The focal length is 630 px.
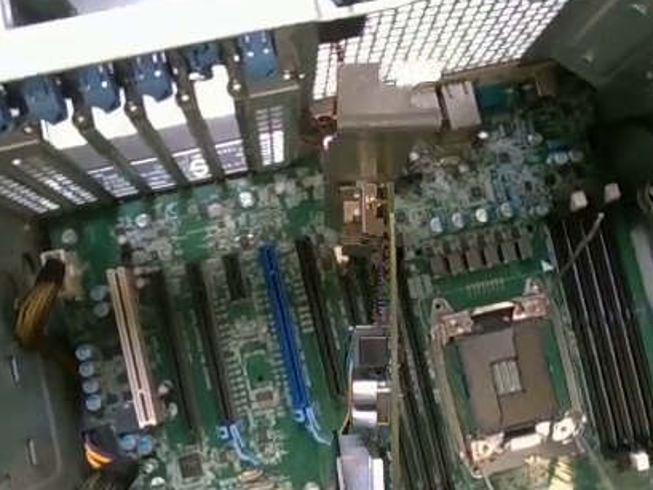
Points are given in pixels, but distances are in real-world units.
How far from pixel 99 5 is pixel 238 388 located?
243 millimetres

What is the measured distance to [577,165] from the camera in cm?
37.3

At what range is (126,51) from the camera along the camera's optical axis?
20.8 centimetres

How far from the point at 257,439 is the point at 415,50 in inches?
8.43

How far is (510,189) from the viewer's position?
369 mm

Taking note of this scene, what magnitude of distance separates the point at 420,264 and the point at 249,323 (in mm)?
102

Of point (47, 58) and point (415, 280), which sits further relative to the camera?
point (415, 280)

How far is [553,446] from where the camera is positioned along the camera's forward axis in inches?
13.32

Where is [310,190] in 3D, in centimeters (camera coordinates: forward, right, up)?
(36.1, -0.9, 3.0)

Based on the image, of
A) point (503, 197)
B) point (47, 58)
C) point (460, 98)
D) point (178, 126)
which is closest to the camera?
point (47, 58)

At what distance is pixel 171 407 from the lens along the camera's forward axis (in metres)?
0.336

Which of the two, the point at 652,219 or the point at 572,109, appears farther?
the point at 572,109

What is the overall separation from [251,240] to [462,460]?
17.0 cm

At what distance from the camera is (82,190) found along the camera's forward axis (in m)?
0.319

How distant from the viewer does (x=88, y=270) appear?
1.137 feet

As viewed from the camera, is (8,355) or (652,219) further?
(652,219)

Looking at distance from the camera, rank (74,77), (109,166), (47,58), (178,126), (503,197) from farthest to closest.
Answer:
1. (503,197)
2. (109,166)
3. (178,126)
4. (74,77)
5. (47,58)

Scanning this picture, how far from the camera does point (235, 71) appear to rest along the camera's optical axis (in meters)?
0.251

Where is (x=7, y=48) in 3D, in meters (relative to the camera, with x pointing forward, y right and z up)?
(0.205, -0.102, 0.063)

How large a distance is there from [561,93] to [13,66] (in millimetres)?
297

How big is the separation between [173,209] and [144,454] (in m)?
0.135

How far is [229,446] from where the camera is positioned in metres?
0.335

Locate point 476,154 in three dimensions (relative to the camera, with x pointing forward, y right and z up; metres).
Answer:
(0.371, 0.087, 0.052)
